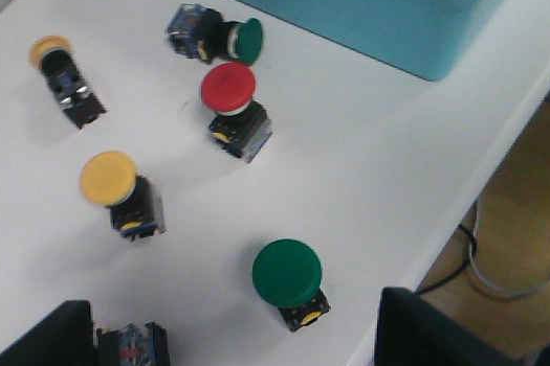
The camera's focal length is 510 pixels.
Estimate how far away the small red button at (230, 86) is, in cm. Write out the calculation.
Actual size ≈ 3.8 cm
Edge pixels: (201, 96), (255, 78)
Size in the image = √((255 − 201)² + (96 − 78)²) = 57 px
Depth = focal length × actual size / size in the image = 510 × 3.8 / 57 = 34.0 cm
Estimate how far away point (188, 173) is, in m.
0.406
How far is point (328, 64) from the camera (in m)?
0.419
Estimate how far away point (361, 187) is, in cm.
36.9
